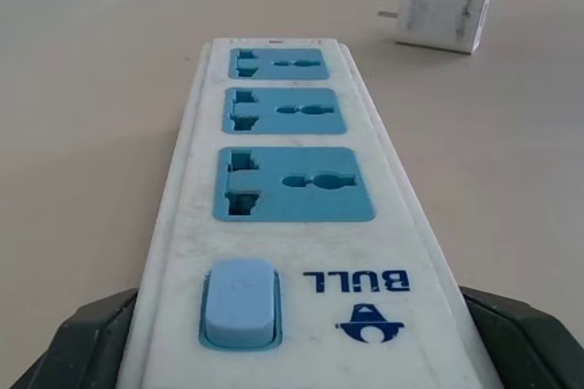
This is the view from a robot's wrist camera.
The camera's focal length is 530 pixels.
Which would be harder to squeeze onto a nearly full shelf, the power strip located at <306, 358> or the blue rocker switch located at <240, 306>? -> The power strip.
Passing an item from the spot of the small white plastic charger block located at <444, 3> to the spot of the power strip located at <306, 358>, which image direction does it move: left or right? -> Left.
If a caption for this image read 'the small white plastic charger block located at <444, 3> is on the right, the blue rocker switch located at <240, 306> is on the left', would the caption contain an error? -> No.
Is the blue rocker switch located at <240, 306> more likely than the power strip located at <306, 358> to fit entirely within the robot hand? -> Yes.
Towing the power strip located at <306, 358> and the small white plastic charger block located at <444, 3> away from the lens together, is the small white plastic charger block located at <444, 3> the trailing one? -> No.
